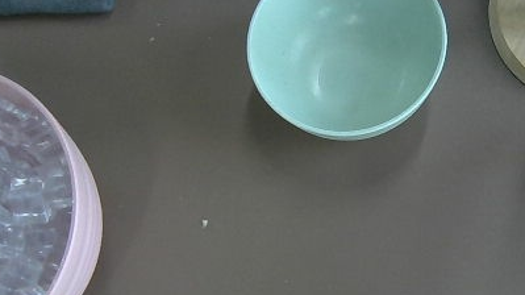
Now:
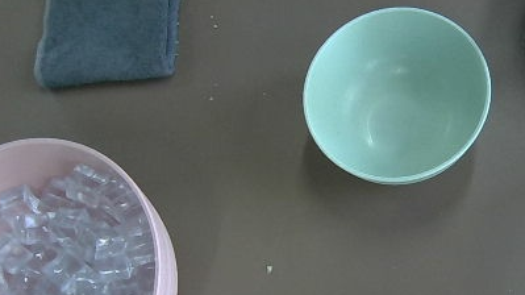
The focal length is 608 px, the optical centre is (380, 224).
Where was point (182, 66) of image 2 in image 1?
[122, 2]
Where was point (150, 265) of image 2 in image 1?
[69, 209]
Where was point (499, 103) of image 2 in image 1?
[456, 62]
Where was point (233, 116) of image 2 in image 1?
[175, 59]
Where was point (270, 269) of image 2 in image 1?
[206, 223]
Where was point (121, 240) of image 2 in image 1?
[39, 181]
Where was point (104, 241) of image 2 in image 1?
[21, 181]
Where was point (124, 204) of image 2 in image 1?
[44, 143]
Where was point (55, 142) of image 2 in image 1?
out of view
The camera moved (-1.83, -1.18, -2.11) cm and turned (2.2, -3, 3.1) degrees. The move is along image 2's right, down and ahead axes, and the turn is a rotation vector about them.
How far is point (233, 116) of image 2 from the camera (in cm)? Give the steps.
Match in image 1: (175, 59)
Lens distortion: small
Corrected for the turn = (175, 59) rotated by (-2.2, 3, -3.1) degrees = (204, 96)
Parallax in x = 204 - 233 = -29 px
Pixels from centre = 204 - 380 = -176 px
Depth = (focal length * move right - pixels from centre * move ahead) / parallax = (608 * (-1.83) - (-176) * (-2.11)) / (-29) = (-1112.64 - 371.36) / (-29) = -1484 / (-29) = 51.2 cm
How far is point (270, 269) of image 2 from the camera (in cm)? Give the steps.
Match in image 1: (206, 223)
Lens distortion: small
Corrected for the turn = (206, 223) rotated by (-2.2, 3, -3.1) degrees = (241, 255)
Parallax in x = 241 - 270 = -29 px
Pixels from centre = 241 - 380 = -139 px
Depth = (focal length * move right - pixels from centre * move ahead) / parallax = (608 * (-1.83) - (-139) * (-2.11)) / (-29) = (-1112.64 - 293.29) / (-29) = -1405.93 / (-29) = 48.5 cm
